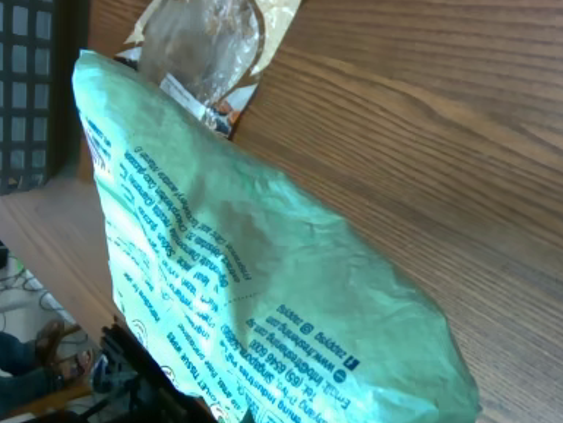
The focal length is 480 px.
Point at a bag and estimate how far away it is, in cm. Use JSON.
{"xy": [287, 330], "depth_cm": 7.9}
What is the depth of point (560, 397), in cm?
27.8
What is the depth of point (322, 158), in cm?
35.8
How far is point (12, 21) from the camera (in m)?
0.457
